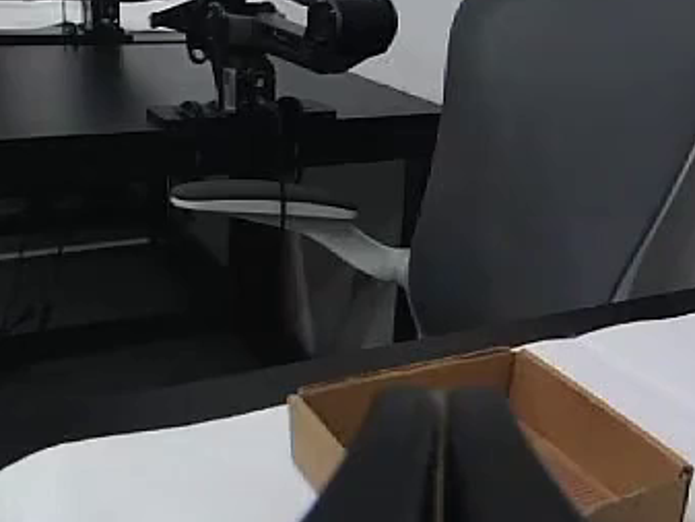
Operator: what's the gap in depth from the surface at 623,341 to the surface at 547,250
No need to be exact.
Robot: 16 inches
